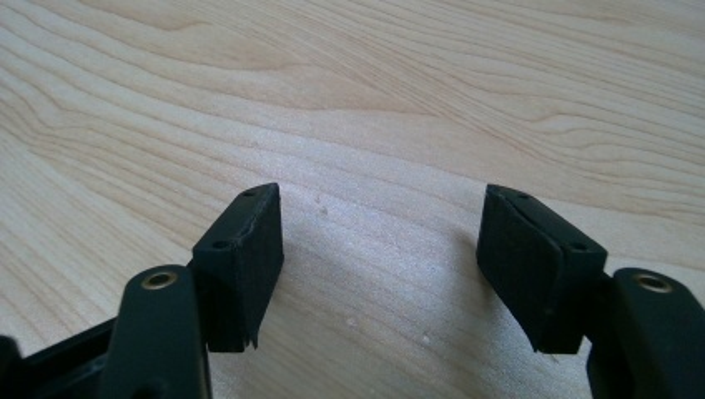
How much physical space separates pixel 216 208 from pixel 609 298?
0.103m

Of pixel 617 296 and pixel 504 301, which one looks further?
pixel 504 301

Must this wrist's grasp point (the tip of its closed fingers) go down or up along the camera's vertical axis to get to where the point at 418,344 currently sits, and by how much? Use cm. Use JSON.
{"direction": "down", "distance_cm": 3.2}

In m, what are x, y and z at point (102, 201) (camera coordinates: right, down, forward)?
(-0.080, 0.001, 0.115)

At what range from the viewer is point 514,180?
0.391 ft

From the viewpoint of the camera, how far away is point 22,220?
0.367 ft

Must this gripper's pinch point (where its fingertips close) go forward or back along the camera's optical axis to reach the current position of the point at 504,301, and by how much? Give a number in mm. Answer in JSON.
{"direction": "back", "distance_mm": 28}

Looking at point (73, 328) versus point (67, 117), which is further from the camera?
point (67, 117)

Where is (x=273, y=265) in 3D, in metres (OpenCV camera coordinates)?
(-0.020, 0.017, 0.091)

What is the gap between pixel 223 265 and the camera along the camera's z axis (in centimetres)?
6.4

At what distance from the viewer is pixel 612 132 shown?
0.425 ft

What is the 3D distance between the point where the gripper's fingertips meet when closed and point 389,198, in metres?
0.008

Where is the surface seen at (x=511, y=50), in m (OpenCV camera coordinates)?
(0.067, -0.062, 0.151)

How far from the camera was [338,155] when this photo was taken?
0.124 metres

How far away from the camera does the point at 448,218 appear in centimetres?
11.2

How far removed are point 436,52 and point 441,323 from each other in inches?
4.29

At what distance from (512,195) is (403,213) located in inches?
1.40

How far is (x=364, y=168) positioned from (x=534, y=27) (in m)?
0.107

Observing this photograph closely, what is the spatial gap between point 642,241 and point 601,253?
0.203 ft

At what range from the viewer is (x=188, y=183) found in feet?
0.389

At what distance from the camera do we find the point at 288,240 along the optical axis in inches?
4.28

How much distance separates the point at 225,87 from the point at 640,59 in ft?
0.557

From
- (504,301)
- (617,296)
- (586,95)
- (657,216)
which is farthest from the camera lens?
(586,95)

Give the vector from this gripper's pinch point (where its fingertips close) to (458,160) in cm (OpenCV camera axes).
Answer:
(2.7, -2.0, 1.1)

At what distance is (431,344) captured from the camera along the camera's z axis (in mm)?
94

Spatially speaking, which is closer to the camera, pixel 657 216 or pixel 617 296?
pixel 617 296

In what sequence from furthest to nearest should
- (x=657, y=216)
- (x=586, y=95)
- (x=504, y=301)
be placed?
1. (x=586, y=95)
2. (x=657, y=216)
3. (x=504, y=301)
